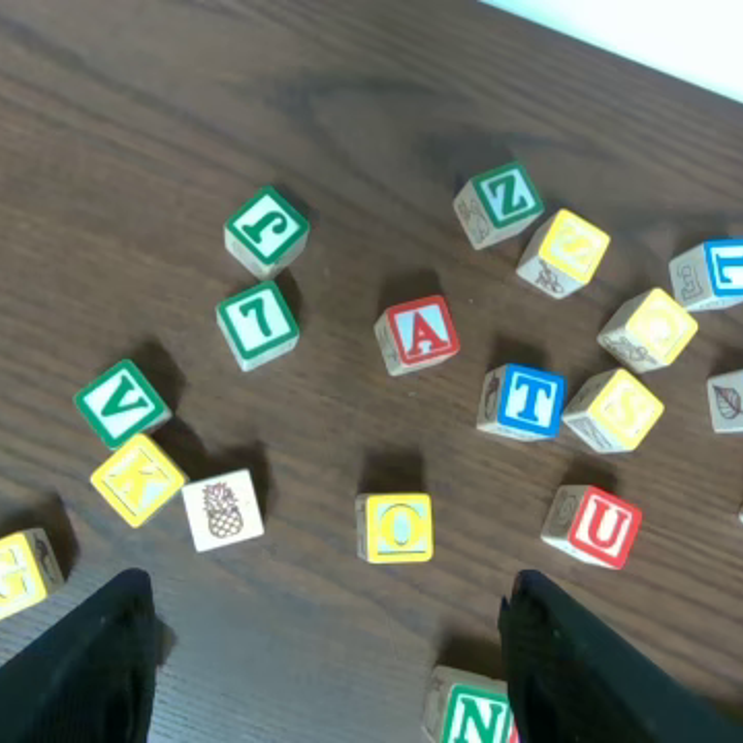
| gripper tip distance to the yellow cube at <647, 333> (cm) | 29.2 |
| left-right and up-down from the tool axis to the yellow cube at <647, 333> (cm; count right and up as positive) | (16.1, -5.7) |
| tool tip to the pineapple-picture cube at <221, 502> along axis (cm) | 16.8 |
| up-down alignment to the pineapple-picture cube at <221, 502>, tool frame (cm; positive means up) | -10.8 |
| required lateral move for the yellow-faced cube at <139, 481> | left |
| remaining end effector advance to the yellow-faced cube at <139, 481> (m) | 0.170 |
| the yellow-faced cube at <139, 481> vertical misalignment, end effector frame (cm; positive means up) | -9.9 |
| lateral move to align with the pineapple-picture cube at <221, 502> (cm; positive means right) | -4.5 |
